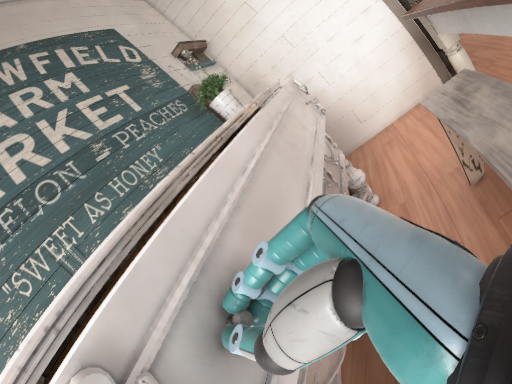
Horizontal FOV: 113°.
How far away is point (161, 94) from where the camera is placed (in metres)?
1.296

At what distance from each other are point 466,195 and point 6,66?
219.3 centimetres

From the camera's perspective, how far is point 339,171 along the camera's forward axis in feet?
4.016

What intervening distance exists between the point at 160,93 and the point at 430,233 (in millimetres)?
1465

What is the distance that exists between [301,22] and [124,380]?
2.380 meters

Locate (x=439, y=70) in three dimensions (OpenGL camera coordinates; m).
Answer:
(1.626, 1.077, -1.713)

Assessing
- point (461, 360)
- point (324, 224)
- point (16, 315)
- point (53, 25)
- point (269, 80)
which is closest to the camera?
point (461, 360)

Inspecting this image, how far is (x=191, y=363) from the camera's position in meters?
0.146

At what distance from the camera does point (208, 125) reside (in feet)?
4.695

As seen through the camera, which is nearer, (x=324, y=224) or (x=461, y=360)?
(x=461, y=360)

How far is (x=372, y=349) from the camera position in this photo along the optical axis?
32.63 inches

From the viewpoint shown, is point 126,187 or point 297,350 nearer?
point 297,350

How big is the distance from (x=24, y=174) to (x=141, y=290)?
31.15 inches

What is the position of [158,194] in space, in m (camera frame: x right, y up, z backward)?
(-0.157, -0.004, -0.396)

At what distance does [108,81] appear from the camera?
3.482 ft

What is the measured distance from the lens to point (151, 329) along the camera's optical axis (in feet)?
0.461

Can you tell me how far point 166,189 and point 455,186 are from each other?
133.4cm

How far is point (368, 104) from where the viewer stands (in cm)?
209.2

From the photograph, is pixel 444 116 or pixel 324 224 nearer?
pixel 324 224

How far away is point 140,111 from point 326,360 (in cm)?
121.6

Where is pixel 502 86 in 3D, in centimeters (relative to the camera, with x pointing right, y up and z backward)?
(84.8, 36.3, -54.7)

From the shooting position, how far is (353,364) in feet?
2.744

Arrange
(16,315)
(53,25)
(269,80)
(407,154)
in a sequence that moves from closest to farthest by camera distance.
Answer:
(16,315) → (53,25) → (407,154) → (269,80)
